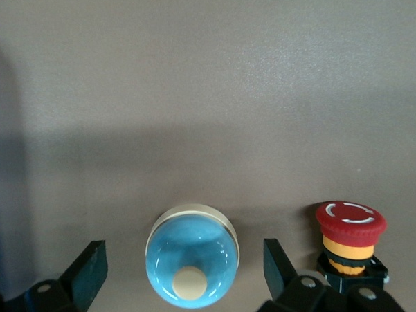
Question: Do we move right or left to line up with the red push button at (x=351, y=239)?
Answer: right

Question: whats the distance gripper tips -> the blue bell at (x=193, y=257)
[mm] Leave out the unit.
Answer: 10

